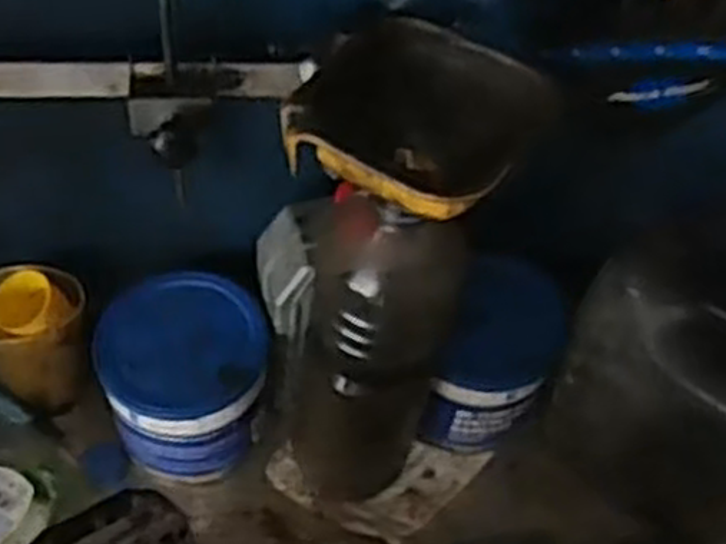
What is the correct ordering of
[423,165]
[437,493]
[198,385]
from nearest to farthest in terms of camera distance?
[423,165], [198,385], [437,493]

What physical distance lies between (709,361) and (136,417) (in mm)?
327

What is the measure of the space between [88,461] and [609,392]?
1.072ft

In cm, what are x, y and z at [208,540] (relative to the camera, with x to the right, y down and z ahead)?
(-9.9, 17.2, 67.8)

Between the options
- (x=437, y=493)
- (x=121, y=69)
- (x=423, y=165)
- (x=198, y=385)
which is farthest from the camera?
(x=437, y=493)

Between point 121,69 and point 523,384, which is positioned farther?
point 523,384

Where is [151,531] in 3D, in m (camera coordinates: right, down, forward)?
(-0.099, 0.121, 0.492)

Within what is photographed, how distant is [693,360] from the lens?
0.588m

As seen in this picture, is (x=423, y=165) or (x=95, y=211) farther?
(x=95, y=211)

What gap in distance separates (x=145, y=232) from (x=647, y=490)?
364 mm

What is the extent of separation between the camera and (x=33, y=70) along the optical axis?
0.552 meters

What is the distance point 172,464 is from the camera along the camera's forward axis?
2.189ft

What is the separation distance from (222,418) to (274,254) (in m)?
0.103

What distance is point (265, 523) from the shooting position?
0.683 m

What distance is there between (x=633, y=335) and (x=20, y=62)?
35.6cm

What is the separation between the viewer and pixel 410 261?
53.7cm

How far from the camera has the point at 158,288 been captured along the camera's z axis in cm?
67.4

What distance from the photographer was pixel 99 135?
667 millimetres

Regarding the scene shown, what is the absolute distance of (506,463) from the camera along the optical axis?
2.390 ft

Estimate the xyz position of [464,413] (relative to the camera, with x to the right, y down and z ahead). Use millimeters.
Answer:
(64, 89, 679)

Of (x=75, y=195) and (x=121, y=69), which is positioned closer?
(x=121, y=69)

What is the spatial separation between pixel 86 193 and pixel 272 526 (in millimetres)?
243

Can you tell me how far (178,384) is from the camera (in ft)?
2.076
